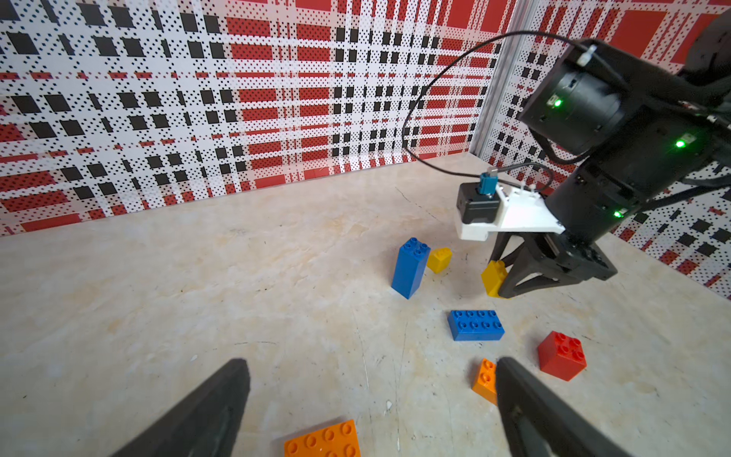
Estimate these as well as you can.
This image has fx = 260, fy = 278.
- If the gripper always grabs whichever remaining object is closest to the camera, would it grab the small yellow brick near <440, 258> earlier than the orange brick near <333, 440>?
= no
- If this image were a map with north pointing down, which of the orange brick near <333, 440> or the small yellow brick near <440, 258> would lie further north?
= the orange brick
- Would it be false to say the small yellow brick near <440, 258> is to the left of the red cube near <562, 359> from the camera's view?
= no
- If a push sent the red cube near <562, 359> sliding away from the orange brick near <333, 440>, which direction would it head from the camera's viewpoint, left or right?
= right
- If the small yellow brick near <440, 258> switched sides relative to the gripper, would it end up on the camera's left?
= yes
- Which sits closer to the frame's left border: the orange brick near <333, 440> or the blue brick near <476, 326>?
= the orange brick
